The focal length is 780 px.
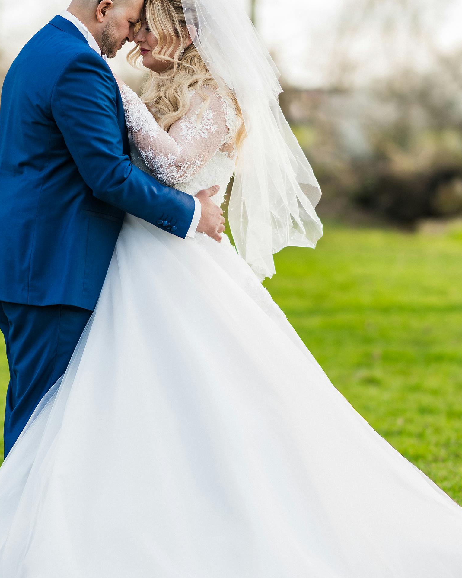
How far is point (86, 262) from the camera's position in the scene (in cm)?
291

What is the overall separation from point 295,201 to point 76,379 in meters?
1.29

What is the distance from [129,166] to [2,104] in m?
0.63

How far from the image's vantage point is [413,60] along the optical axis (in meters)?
20.1

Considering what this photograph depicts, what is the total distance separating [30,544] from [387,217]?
17637mm

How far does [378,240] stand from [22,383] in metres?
14.8

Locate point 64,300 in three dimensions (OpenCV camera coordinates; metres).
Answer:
(-0.61, 0.04, 2.86)

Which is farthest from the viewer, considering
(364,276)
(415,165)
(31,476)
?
(415,165)

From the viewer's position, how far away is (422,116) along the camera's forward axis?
19.8 meters

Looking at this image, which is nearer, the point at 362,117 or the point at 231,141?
the point at 231,141

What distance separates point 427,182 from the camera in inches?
763

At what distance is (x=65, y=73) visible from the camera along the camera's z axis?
9.00ft

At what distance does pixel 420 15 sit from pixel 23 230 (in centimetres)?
1945

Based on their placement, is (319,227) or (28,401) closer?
(28,401)

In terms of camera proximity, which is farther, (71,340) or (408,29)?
(408,29)

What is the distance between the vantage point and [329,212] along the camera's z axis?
19560 millimetres

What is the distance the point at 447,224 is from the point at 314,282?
8185mm

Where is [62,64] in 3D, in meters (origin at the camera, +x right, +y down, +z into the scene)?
(-0.60, -0.79, 2.75)

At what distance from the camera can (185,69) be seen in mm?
3190

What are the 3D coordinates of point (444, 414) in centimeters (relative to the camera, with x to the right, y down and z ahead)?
(166, 97, 602)

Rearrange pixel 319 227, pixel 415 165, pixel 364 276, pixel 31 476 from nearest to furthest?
pixel 31 476 < pixel 319 227 < pixel 364 276 < pixel 415 165

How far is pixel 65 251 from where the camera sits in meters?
2.88

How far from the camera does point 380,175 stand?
64.3 ft
